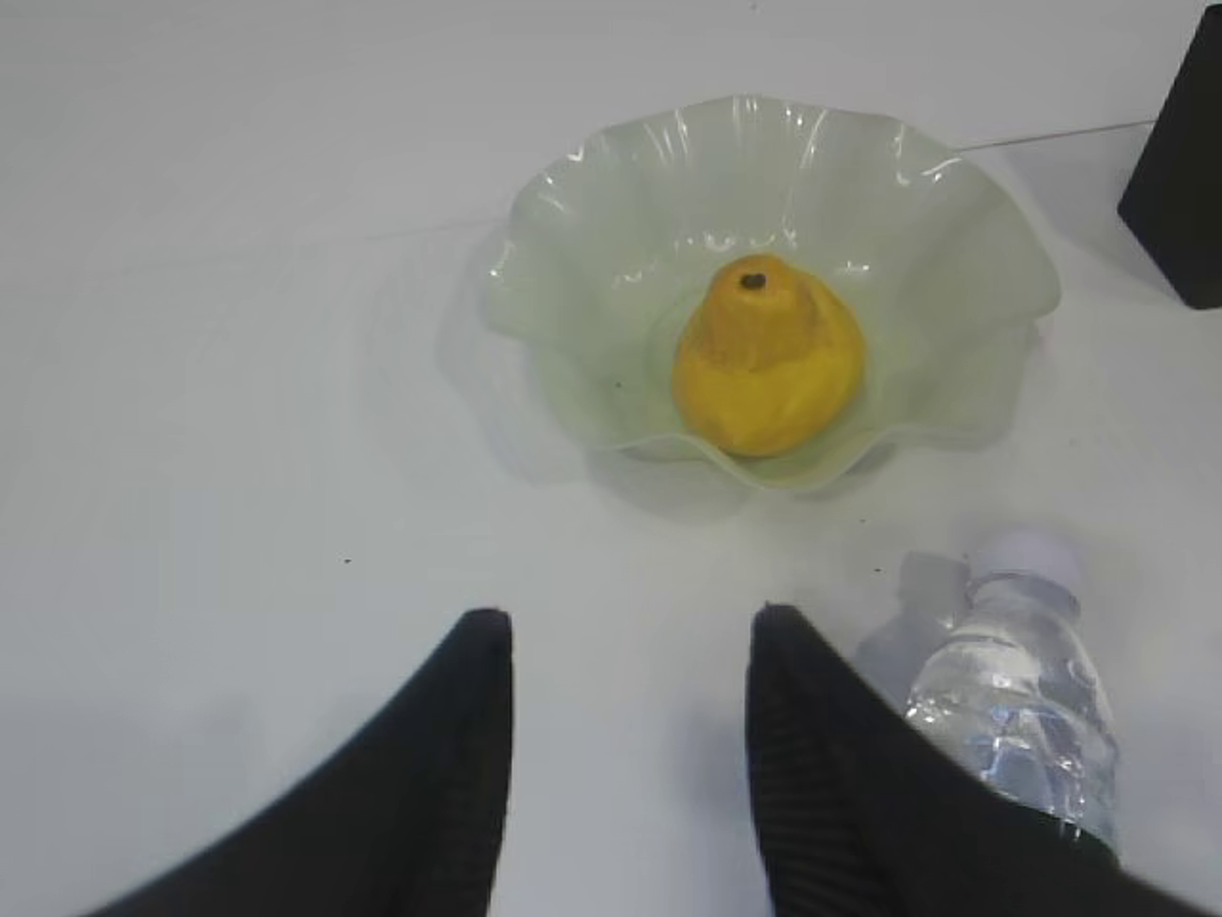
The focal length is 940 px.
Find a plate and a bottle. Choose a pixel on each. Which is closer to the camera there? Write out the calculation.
Plate: at (575, 193), depth ≈ 41.4 cm
Bottle: at (1012, 700), depth ≈ 25.9 cm
Compare the depths: 25.9 < 41.4
Closer to the camera: bottle
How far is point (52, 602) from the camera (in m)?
0.355
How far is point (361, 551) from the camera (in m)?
0.361
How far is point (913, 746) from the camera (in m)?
0.085
